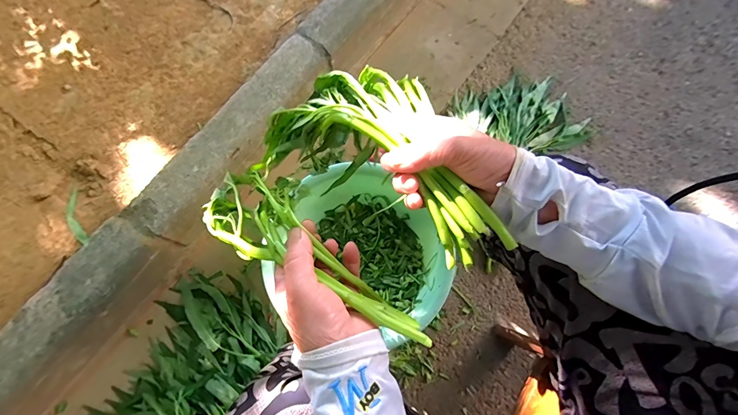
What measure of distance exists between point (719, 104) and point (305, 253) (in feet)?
3.647

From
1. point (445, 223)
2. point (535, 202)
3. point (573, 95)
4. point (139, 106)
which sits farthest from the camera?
point (573, 95)

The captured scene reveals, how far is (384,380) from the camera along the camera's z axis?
0.248 metres

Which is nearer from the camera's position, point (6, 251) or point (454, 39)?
point (6, 251)

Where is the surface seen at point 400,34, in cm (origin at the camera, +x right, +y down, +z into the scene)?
(8.3, -45.1, 90.0)

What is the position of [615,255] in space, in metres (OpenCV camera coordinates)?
(0.185, 0.036, 0.260)

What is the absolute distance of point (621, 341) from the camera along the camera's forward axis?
0.988ft

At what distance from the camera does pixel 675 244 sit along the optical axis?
0.255 meters

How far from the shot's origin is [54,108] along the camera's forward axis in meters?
0.748

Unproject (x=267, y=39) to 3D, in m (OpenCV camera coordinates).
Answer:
(-0.236, -0.392, 0.806)

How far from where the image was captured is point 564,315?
0.328 meters

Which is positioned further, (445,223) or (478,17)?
(478,17)

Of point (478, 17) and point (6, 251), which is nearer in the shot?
point (6, 251)

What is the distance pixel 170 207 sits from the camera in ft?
2.081

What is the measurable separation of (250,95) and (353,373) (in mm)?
607

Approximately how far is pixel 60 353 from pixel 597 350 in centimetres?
79.2

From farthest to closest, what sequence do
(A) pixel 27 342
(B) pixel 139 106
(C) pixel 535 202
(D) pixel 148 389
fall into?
(B) pixel 139 106 → (D) pixel 148 389 → (A) pixel 27 342 → (C) pixel 535 202

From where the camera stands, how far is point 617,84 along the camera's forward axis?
854 mm

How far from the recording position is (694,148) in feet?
2.670

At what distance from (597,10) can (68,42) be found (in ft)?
4.280

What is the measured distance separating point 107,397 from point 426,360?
61.9 centimetres

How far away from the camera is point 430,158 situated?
0.267 metres

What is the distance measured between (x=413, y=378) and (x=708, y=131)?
0.901 m
